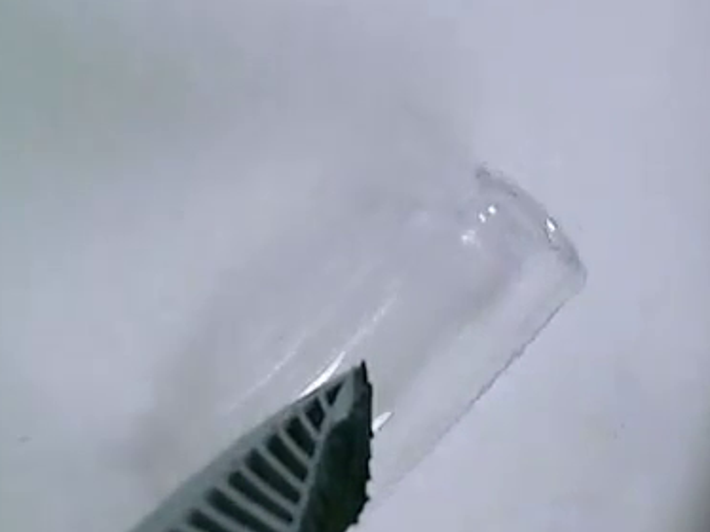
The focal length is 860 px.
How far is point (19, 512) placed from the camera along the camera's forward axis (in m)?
0.215

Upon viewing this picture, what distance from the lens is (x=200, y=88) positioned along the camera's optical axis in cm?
21.8

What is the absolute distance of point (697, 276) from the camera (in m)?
0.220

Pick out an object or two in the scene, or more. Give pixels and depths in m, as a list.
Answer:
- bare bottle (447, 289): 0.219 m

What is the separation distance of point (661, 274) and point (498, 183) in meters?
0.050

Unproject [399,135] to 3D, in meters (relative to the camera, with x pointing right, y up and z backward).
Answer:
(0.011, 0.033, -0.219)

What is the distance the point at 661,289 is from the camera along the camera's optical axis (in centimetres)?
22.0

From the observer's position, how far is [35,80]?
0.709ft

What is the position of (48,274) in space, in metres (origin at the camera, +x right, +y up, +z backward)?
(-0.075, -0.002, -0.218)

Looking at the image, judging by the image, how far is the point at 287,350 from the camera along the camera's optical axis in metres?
0.221

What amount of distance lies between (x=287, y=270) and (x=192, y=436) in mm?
47

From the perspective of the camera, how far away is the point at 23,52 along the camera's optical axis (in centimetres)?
21.6

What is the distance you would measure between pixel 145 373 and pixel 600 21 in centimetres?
14.9

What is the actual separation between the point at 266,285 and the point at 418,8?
8.2cm

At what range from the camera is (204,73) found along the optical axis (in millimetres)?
218
